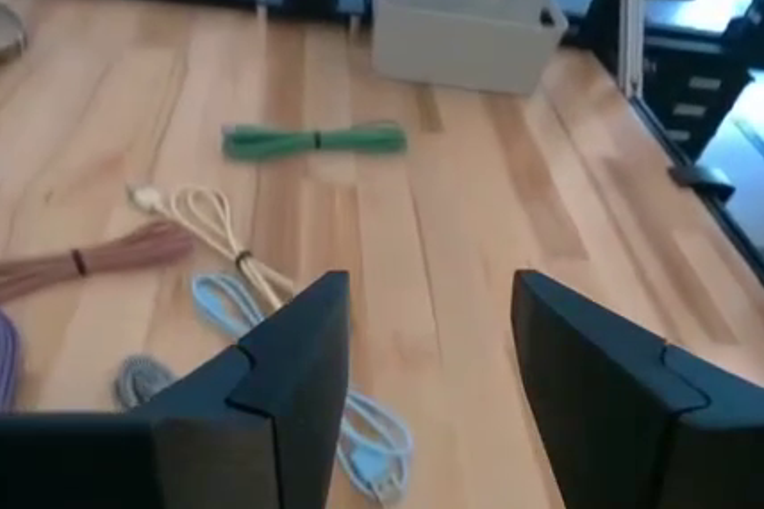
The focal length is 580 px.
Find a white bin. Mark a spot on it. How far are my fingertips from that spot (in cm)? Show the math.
Where the fingertips would meet: pixel (436, 302), depth ≈ 11.0 cm
White bin: pixel (456, 36), depth ≈ 56.8 cm
Forward = object depth - fingertip depth = 56.8 - 11.0 = 45.8 cm
Right of the fingertips ≈ 6.2 cm
Down from the fingertips ≈ -18.0 cm
Distance = √(forward² + right² + down²) = √(45.8² + 6.2² + (-18.0)²) = 49.6 cm
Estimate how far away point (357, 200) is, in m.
0.455
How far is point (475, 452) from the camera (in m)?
0.315
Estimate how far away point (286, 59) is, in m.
0.601
